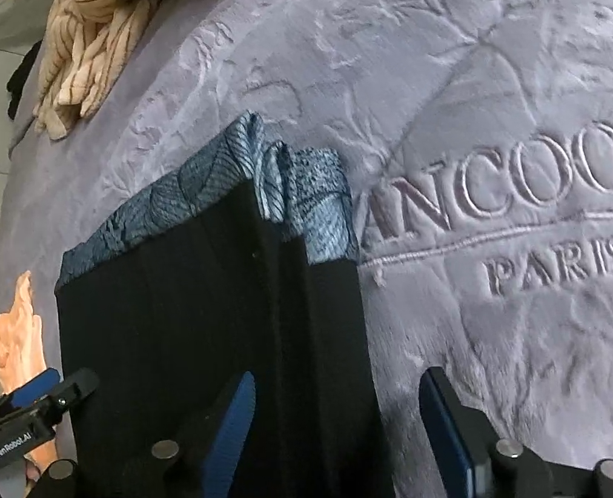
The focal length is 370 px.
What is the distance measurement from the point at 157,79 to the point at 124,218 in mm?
157

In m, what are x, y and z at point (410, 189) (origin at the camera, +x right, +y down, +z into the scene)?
(0.045, -0.026, 0.156)

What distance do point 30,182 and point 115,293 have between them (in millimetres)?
637

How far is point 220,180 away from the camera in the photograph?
0.511 feet

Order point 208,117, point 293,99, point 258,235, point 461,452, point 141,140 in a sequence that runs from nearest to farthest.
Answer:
point 461,452 < point 258,235 < point 293,99 < point 208,117 < point 141,140

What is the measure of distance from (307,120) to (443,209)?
8.4cm

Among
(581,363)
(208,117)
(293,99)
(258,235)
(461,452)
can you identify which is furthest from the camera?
(208,117)

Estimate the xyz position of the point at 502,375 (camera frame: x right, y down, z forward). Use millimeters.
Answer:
(72, 46, 117)

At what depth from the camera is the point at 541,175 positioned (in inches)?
4.76

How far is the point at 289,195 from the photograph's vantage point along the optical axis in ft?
0.505

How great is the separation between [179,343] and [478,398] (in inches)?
5.31

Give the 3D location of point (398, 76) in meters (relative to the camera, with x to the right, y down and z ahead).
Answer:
(0.041, -0.082, 0.157)

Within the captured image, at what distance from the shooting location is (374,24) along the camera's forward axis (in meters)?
0.156

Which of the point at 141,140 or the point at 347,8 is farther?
the point at 141,140

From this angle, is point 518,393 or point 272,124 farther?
point 272,124

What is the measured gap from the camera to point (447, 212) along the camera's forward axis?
0.144m

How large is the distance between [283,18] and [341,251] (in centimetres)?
14.6

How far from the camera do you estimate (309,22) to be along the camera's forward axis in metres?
0.173

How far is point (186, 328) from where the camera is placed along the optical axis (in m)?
0.164

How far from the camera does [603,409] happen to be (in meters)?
0.088

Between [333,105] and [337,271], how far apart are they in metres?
0.085

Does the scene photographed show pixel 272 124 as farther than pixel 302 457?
Yes

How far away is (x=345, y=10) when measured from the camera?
0.528 feet
